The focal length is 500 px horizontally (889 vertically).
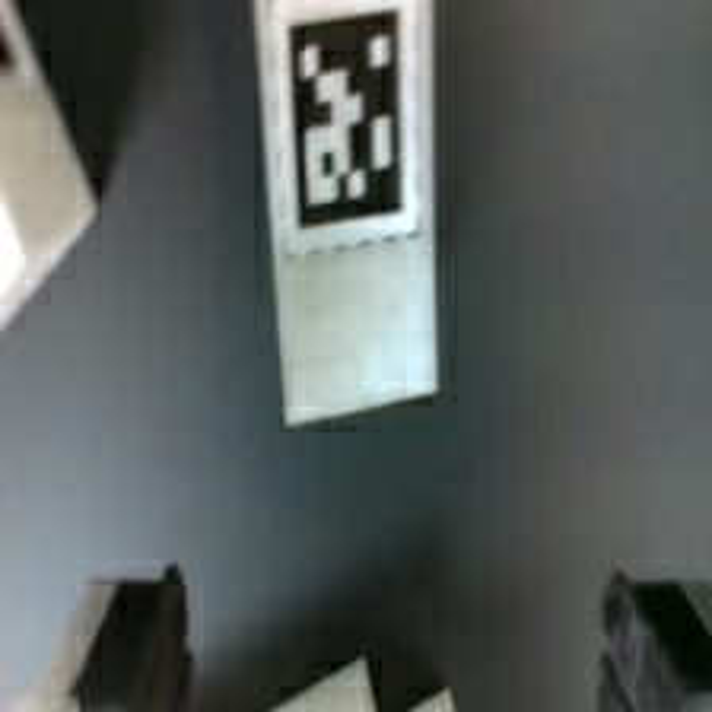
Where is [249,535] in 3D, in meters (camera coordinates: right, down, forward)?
(-0.030, 0.028, 0.134)

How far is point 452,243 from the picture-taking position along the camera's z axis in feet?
0.41

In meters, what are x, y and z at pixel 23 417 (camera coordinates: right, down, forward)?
(-0.084, 0.009, 0.125)

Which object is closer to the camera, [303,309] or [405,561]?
[303,309]

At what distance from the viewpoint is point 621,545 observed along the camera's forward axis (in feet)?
0.47

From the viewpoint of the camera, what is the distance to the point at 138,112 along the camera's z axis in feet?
0.38

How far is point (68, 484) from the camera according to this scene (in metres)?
0.13

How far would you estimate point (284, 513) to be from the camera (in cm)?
13.4

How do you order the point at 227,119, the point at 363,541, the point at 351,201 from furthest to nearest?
the point at 363,541
the point at 227,119
the point at 351,201

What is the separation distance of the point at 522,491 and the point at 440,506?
0.02 meters

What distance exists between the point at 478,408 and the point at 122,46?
9.8 cm

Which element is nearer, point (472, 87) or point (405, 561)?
point (472, 87)

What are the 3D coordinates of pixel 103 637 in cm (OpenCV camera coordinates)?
(-3.6, 2.3, 7.1)

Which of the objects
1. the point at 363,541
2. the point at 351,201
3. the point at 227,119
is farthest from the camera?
the point at 363,541

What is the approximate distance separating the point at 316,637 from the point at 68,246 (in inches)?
3.30

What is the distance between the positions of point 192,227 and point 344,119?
0.160 ft

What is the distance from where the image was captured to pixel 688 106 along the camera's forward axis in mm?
123

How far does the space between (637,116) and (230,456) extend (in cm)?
11.2

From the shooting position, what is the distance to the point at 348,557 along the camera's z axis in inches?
5.42

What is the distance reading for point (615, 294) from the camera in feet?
0.43

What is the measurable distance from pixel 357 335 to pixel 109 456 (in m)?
0.07

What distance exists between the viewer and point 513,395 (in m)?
0.13

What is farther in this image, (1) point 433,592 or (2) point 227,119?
(1) point 433,592
